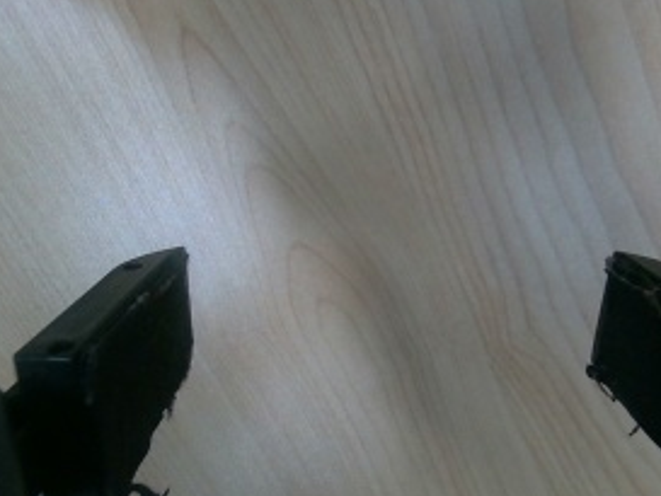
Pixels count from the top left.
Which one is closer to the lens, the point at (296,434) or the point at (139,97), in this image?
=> point at (139,97)
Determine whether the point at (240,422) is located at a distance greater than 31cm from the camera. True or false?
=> False
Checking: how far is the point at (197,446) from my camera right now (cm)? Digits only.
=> 19.4
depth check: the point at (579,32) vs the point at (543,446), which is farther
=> point at (543,446)
